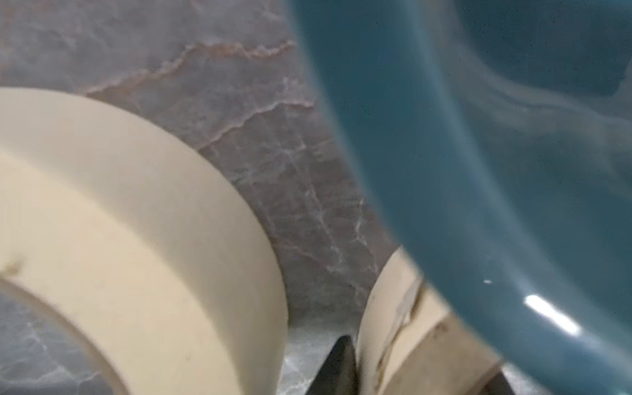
Please report the distance between the lens and pixel [18, 69].
Options: 35 centimeters | 10 centimeters | 67 centimeters | 19 centimeters
10 centimeters
how far is pixel [292, 261] from pixel [239, 144] in real life
Options: 5 centimeters | 2 centimeters | 3 centimeters
3 centimeters
What distance separates pixel [347, 391] from pixel [314, 262]?
Options: 3 centimeters | 6 centimeters
3 centimeters
Measure how far pixel [278, 274] and pixel [18, 69] are from each other.
Options: 13 centimeters | 24 centimeters | 4 centimeters | 7 centimeters
7 centimeters
Can you tell how far pixel [278, 274] is from the camera?
Options: 19 centimeters | 10 centimeters
10 centimeters
Estimate the camera's range to pixel [239, 144].
Options: 22 centimeters | 10 centimeters
10 centimeters
Find the distance between pixel [347, 391] and the camera.
Options: 9 centimeters | 6 centimeters
9 centimeters
